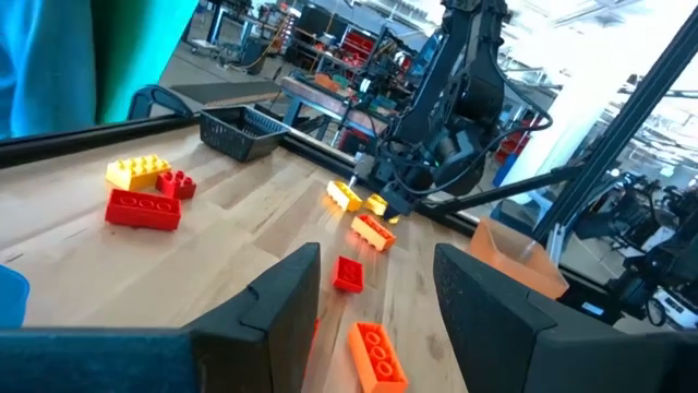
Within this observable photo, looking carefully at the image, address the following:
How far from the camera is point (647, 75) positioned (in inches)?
25.09

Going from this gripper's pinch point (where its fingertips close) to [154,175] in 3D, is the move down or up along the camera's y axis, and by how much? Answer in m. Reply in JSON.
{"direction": "up", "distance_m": 0.049}

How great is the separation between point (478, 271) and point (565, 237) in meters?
0.793

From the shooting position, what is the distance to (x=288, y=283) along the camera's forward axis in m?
0.076

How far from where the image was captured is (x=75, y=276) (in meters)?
0.274

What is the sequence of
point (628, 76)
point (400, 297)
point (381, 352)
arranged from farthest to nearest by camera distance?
1. point (628, 76)
2. point (400, 297)
3. point (381, 352)

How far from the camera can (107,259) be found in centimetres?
30.3

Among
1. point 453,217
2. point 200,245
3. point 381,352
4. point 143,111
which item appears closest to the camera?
point 381,352

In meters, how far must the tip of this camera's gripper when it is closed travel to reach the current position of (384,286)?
0.359

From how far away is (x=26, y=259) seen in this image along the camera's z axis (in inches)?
10.61

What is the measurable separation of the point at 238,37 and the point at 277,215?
457.3cm

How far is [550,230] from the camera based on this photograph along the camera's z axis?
0.751m

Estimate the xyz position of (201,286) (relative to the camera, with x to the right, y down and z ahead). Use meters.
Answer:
(-0.138, 0.079, 0.323)

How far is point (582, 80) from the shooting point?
12.895ft

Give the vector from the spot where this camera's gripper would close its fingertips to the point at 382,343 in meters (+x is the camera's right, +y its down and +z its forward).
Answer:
(0.019, 0.115, 0.220)

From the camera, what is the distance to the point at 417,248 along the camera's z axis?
0.604 m

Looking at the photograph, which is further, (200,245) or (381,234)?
(381,234)

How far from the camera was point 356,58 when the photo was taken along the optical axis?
427.6cm

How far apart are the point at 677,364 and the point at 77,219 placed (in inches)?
16.21

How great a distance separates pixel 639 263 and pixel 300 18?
430.7 centimetres

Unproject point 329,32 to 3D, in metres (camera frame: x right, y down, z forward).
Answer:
(-0.261, -2.013, 4.224)

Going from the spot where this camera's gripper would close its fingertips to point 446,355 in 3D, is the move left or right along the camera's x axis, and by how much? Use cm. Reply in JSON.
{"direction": "right", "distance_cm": 9.5}

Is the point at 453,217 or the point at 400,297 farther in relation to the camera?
the point at 453,217

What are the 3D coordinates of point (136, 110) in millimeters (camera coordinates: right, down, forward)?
(-377, -156, 615)

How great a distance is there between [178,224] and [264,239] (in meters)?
0.102

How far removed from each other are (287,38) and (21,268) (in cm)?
445.0

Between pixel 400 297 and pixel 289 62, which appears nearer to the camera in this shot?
pixel 400 297
